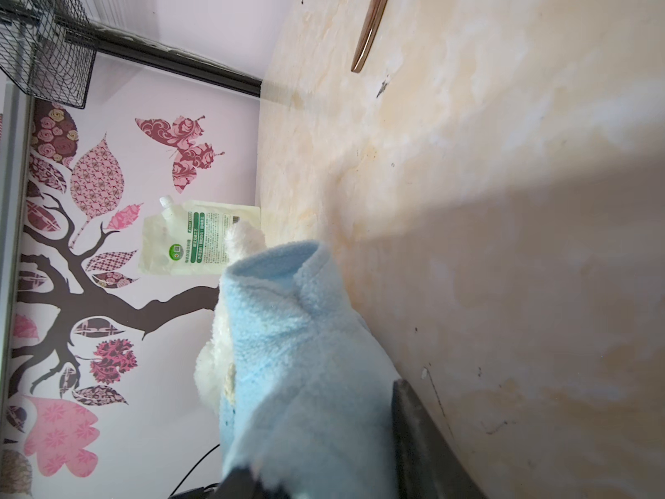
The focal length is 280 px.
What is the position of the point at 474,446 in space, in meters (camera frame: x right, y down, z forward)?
(0.063, 0.081, 0.124)

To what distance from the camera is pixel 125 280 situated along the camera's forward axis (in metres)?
0.635

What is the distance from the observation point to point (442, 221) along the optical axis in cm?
14.4

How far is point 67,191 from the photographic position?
1.957 feet

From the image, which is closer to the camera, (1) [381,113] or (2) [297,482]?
(2) [297,482]

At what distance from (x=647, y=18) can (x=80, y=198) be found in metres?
0.817

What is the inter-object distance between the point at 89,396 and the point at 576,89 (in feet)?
2.766

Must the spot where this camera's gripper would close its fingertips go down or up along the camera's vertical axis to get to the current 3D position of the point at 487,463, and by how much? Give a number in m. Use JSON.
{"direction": "down", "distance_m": 0.037}

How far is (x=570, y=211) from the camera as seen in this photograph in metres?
0.092

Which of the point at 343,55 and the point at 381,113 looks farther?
the point at 343,55

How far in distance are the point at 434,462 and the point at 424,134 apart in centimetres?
14.6

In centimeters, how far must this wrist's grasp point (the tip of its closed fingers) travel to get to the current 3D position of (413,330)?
7.9

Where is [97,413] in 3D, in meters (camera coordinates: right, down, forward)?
(-0.481, 0.316, 0.610)

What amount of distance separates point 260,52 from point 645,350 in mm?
762

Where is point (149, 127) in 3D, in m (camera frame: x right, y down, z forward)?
(-0.422, -0.266, 0.657)

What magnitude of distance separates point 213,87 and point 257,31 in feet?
0.670

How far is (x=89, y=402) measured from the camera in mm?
606

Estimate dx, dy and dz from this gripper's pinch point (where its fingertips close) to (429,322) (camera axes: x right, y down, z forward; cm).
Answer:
(5.0, -1.0, 5.4)

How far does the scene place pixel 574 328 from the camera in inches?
3.58

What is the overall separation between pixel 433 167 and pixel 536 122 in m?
0.054

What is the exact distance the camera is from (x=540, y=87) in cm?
10.1

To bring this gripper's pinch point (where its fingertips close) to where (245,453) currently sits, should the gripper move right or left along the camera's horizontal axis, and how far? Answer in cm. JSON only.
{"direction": "left", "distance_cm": 2.2}

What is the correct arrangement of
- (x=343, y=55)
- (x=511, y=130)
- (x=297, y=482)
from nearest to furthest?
(x=297, y=482) < (x=511, y=130) < (x=343, y=55)

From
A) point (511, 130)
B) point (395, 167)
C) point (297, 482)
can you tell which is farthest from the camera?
point (395, 167)

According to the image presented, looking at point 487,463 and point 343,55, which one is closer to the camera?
point 487,463

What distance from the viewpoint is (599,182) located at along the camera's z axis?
0.085 meters

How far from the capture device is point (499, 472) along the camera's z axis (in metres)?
0.114
